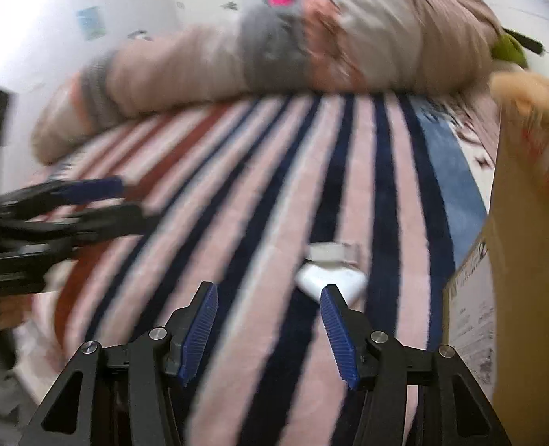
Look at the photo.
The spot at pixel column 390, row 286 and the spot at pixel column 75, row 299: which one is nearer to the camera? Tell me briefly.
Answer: That would be the spot at pixel column 390, row 286.
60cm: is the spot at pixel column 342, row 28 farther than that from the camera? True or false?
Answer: false
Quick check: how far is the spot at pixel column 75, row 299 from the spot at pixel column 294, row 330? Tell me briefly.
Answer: 27.2cm or so.
